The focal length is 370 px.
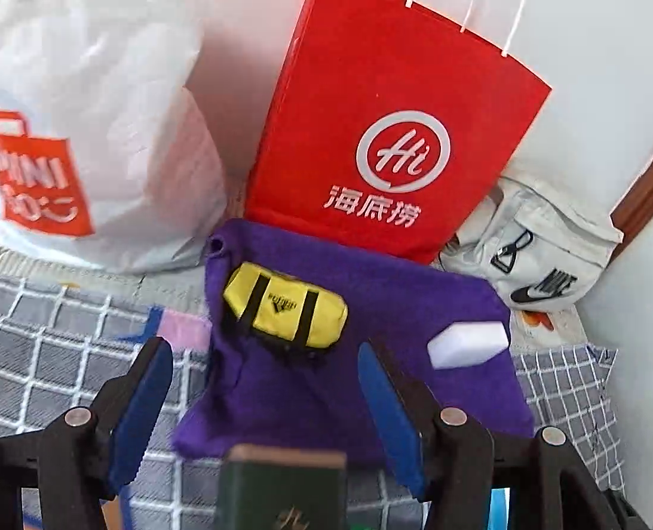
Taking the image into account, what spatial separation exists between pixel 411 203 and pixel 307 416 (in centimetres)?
21.7

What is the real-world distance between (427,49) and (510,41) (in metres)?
0.205

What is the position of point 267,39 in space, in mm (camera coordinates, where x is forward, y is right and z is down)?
(307, -50, -220)

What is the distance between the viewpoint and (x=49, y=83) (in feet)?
0.423

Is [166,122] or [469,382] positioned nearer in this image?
[166,122]

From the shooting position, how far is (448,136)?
0.292 metres

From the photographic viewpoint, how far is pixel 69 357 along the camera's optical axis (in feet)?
0.770

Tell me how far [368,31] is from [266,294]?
232 millimetres

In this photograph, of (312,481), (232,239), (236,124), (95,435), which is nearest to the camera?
(95,435)

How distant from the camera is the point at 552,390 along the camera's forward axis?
0.435 m

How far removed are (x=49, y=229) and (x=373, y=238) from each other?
301mm

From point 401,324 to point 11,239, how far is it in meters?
0.404

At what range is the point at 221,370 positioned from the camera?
0.897 ft

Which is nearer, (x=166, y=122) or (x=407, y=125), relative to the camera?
(x=166, y=122)

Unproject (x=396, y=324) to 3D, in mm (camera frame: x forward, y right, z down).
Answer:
(386, 76, 64)

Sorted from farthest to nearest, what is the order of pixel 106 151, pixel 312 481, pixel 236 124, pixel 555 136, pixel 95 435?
pixel 555 136, pixel 236 124, pixel 312 481, pixel 106 151, pixel 95 435

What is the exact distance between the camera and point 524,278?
17.27 inches

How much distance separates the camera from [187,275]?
0.330 metres

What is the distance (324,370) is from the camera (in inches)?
12.64

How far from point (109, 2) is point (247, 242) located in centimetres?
25.4

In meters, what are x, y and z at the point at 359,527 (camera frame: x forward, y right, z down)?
(0.227, 0.034, 0.197)

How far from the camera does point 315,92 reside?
254 mm

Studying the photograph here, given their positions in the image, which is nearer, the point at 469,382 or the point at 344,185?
the point at 344,185
